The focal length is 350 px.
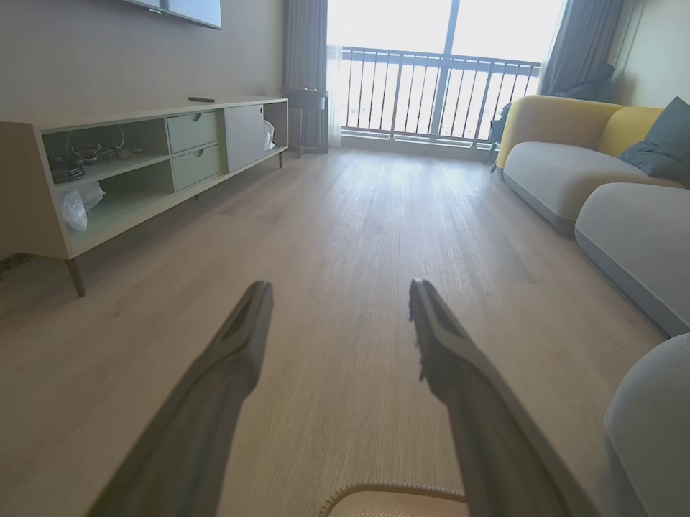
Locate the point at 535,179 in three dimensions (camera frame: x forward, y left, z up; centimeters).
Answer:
(199.7, -109.9, 45.4)

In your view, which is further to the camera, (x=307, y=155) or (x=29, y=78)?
(x=307, y=155)

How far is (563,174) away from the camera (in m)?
1.711

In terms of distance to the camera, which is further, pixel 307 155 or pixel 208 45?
pixel 307 155

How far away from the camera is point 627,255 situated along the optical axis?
120.2 centimetres

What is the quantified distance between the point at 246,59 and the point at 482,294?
2263 mm

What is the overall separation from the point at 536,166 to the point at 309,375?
184.7cm

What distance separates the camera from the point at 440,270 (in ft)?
4.451

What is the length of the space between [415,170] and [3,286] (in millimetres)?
2505

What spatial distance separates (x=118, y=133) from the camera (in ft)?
3.929

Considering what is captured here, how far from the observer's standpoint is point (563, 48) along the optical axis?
281.2 cm

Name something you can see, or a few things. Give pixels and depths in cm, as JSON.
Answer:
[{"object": "dark cushion", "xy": [678, 139], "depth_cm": 149.2}, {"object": "low TV cabinet", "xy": [95, 172], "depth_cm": 103.6}]

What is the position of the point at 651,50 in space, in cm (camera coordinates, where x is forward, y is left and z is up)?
(225.2, -211.2, 143.5)

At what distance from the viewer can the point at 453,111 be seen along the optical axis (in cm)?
330.9

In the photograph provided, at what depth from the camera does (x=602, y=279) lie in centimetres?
136.8

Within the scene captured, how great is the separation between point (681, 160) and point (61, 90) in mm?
2485

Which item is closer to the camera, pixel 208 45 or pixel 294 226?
pixel 294 226

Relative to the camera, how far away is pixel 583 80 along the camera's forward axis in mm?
2767
